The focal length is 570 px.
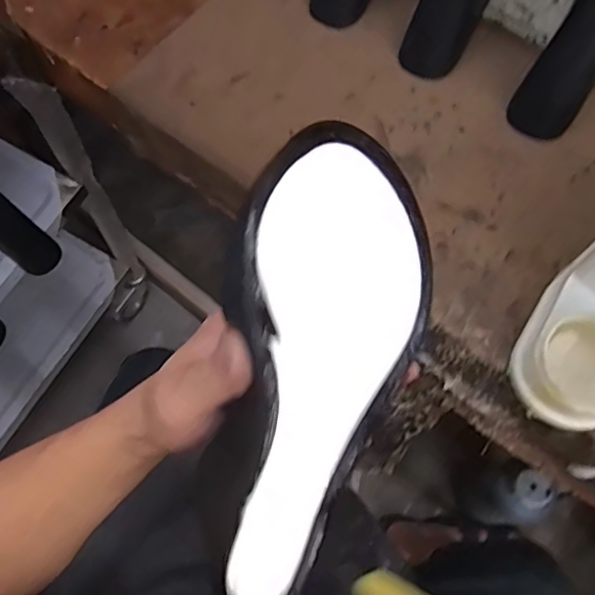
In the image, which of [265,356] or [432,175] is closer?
[265,356]

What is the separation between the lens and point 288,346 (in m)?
0.23

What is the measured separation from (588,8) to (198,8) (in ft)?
1.17

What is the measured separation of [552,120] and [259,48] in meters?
0.28

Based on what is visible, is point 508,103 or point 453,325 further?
point 508,103

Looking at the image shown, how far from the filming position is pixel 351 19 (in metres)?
0.58

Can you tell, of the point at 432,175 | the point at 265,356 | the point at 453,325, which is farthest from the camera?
the point at 432,175

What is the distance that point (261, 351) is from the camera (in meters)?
0.22

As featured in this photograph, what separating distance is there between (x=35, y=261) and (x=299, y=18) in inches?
17.82

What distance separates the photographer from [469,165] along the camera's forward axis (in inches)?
20.99

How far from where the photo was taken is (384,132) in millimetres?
543

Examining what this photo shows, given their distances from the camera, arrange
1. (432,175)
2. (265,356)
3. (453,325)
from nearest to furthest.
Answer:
1. (265,356)
2. (453,325)
3. (432,175)

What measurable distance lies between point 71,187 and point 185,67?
1.076 feet

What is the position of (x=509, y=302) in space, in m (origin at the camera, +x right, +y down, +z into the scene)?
(0.168, 0.004, 0.484)

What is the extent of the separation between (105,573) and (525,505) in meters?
0.62

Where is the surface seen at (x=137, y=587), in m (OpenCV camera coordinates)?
(-0.140, 0.250, 0.481)

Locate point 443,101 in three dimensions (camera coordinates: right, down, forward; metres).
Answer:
(0.133, -0.183, 0.558)

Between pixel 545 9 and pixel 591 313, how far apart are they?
1.107 ft

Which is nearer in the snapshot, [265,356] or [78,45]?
[265,356]

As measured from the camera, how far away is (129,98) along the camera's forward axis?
1.820ft

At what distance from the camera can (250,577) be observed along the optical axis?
23.2 cm

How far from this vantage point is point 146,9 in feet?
1.92

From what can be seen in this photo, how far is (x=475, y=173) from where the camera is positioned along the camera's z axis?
531 mm
